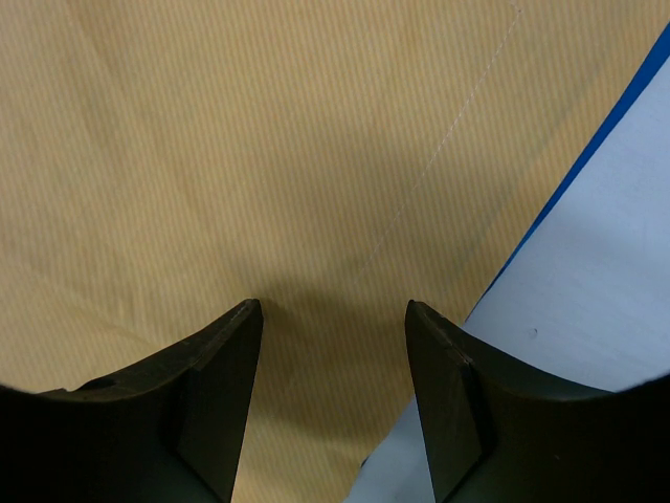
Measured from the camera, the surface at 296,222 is 14.9 cm away.
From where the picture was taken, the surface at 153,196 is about 15.1 cm away.
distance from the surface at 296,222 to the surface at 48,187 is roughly 9.5 cm
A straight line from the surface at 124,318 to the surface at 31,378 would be 4.7 cm long.
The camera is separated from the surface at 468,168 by 14.4 cm.
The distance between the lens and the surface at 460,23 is 14.0 cm.
